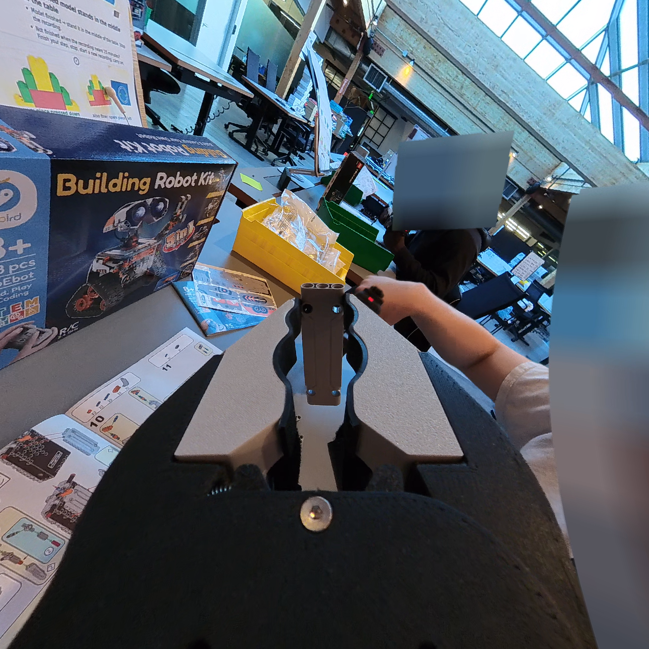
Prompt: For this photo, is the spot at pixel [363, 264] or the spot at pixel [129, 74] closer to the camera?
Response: spot at pixel [129, 74]

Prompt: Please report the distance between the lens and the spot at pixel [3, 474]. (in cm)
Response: 21.7

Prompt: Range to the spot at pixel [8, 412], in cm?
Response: 25.5

